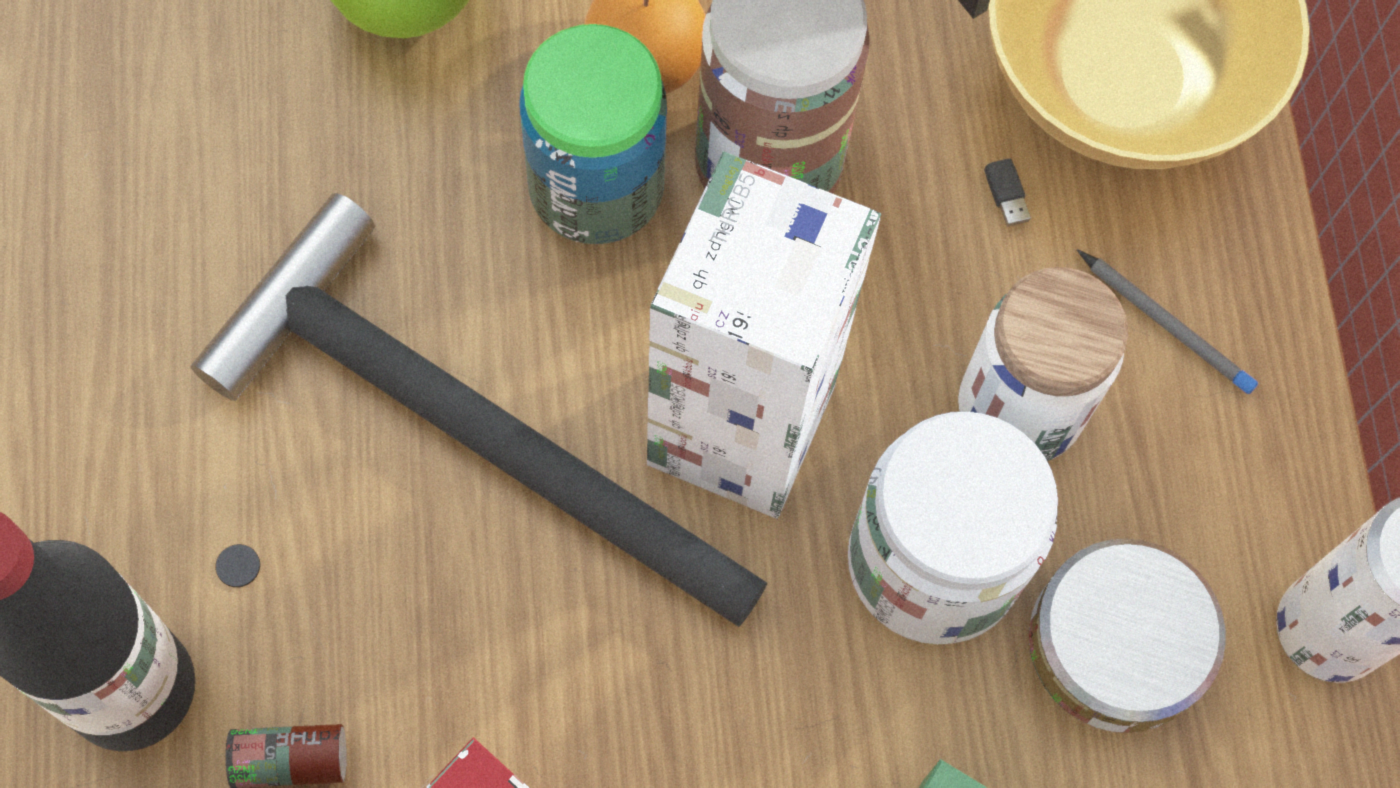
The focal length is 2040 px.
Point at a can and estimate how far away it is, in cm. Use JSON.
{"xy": [1126, 635], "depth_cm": 92.0}
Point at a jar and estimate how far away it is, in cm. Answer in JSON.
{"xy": [952, 527], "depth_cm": 86.2}
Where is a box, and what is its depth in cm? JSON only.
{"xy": [752, 331], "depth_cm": 78.7}
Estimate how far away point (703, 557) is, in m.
0.936
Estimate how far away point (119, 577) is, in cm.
81.2
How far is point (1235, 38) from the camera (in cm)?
104.6
